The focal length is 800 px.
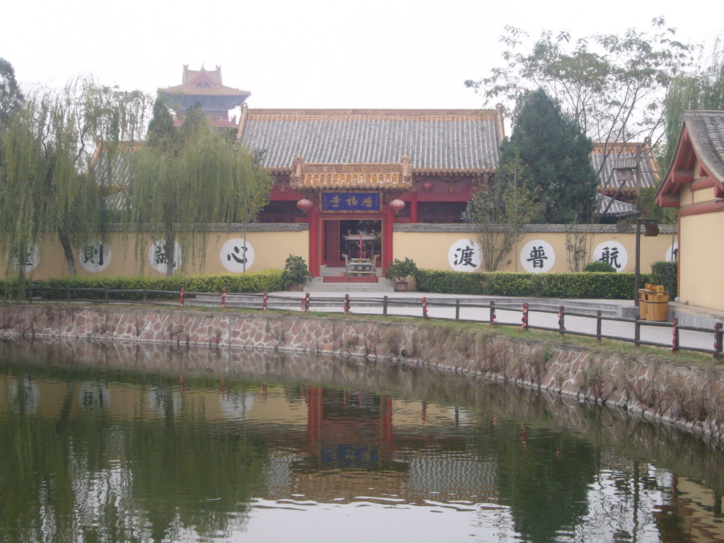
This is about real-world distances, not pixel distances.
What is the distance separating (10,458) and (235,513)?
3641 millimetres

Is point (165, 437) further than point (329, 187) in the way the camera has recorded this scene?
No

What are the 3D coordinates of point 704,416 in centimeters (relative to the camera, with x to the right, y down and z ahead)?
(444, 188, 1037)

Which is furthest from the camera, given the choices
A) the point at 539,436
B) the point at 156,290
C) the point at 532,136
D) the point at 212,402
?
the point at 532,136

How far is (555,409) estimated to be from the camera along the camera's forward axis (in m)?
12.3

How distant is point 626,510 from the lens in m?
8.08

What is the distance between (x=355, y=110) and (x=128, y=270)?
12.1 metres

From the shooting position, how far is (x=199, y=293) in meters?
20.5

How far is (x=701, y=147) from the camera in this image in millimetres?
14359

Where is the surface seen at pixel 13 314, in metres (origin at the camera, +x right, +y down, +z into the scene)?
(-8.84, 1.08, 20.28)

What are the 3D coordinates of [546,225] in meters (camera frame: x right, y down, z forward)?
(5.38, -1.33, 23.36)

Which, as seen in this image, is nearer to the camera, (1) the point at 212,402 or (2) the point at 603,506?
(2) the point at 603,506

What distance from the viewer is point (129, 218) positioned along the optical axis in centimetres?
2119

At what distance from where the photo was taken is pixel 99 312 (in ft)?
65.4

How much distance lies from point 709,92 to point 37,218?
17.0 meters

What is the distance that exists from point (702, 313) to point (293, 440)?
26.4 feet

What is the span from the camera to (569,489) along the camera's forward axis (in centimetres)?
873

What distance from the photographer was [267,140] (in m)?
30.0

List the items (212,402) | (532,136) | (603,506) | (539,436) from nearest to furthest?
(603,506), (539,436), (212,402), (532,136)

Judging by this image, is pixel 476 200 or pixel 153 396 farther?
pixel 476 200

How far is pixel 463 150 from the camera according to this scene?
28953mm

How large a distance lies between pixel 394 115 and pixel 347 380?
18.4m

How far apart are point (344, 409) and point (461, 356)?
357 centimetres
